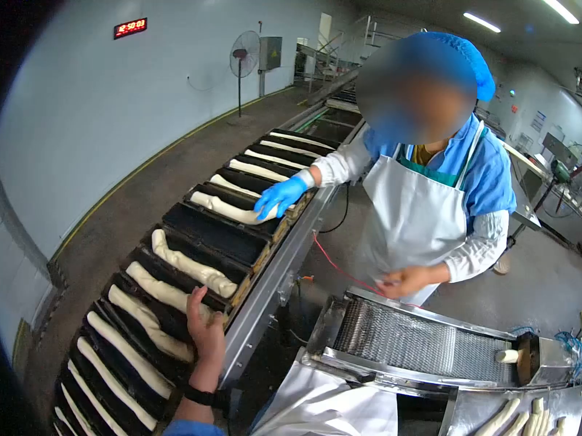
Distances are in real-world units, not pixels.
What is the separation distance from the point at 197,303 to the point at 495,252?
26.98 inches

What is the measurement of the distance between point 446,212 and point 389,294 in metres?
0.246

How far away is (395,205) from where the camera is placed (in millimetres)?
544

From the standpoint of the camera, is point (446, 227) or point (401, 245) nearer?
point (446, 227)

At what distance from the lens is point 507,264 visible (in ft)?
4.754

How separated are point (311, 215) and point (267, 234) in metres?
0.196

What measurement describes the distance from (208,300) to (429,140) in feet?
2.212

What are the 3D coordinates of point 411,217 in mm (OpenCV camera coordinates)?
(308, -4, 517)

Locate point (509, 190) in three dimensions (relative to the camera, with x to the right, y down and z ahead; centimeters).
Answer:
(51.9, -7.7, 34.2)

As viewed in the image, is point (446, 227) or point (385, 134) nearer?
point (446, 227)

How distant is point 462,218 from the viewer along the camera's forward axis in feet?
1.451

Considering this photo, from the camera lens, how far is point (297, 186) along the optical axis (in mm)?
642

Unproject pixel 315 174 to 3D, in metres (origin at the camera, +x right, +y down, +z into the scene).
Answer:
(0.074, -0.134, 0.675)

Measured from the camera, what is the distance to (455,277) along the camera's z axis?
0.410 meters

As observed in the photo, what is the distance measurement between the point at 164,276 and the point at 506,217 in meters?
0.909

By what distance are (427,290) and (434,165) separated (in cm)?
57.0

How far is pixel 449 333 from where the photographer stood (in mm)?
481

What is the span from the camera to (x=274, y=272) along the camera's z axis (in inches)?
23.37

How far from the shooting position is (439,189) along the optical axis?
44.3 centimetres

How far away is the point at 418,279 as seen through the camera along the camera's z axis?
0.440 meters
